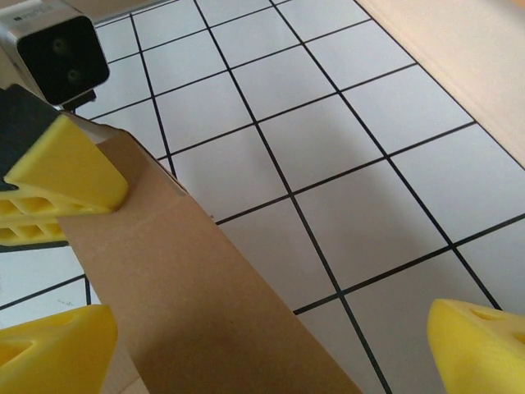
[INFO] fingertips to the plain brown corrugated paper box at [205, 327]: 21 millimetres to the left; 13 millimetres down; 9 millimetres forward
